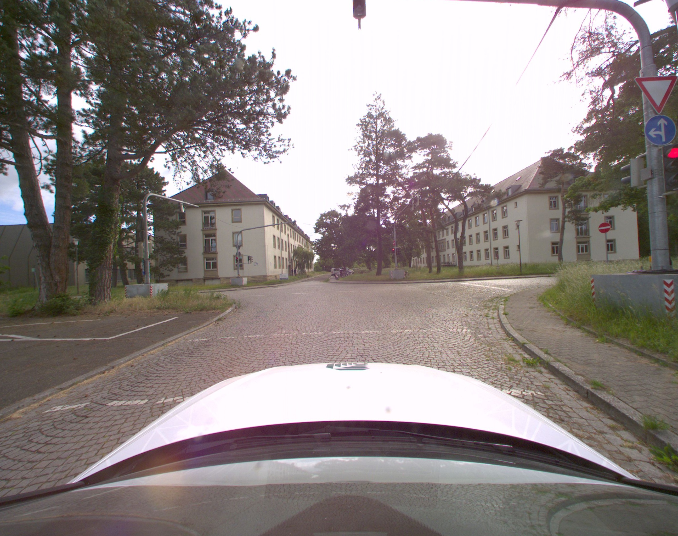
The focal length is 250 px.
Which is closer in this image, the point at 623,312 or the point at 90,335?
the point at 623,312

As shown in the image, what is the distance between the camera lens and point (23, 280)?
123ft

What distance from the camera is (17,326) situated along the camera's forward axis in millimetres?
8074

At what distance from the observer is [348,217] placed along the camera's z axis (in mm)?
30917

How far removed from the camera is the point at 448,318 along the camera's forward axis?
728cm

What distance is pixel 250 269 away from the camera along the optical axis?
125ft

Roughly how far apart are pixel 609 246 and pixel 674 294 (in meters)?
48.9

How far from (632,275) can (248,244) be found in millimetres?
38776

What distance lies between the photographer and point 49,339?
6374mm

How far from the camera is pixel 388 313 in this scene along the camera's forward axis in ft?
27.1

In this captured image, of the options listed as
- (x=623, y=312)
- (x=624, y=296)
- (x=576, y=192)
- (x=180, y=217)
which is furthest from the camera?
(x=180, y=217)

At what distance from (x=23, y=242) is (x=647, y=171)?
6300 cm

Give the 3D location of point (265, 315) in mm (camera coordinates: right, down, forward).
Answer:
(-2788, 1715, 9059)

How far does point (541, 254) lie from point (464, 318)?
41.1m

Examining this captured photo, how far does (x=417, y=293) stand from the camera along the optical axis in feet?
46.0

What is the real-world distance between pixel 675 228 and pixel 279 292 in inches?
961

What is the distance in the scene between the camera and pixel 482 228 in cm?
5103

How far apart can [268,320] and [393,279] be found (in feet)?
65.7

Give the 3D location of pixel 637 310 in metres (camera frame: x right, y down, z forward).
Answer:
(5.32, 0.78, 4.60)

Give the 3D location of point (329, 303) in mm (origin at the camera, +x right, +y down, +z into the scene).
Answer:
(-632, 1617, 11157)

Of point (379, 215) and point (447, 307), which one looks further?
point (379, 215)

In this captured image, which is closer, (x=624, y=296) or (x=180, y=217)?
(x=624, y=296)

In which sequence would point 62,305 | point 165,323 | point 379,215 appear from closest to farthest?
point 165,323 < point 62,305 < point 379,215
